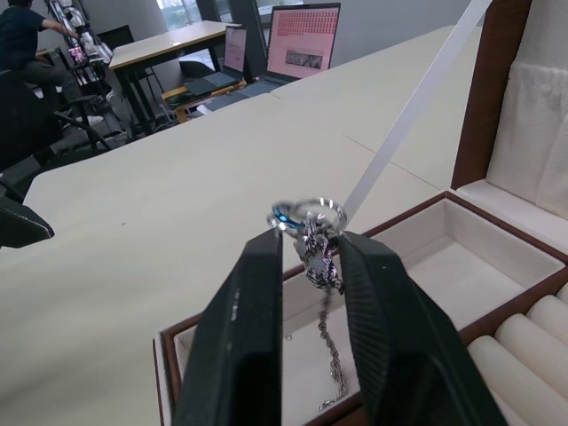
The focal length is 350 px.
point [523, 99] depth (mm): 158
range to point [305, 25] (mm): 1003
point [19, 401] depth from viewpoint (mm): 205
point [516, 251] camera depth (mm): 156
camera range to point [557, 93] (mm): 147
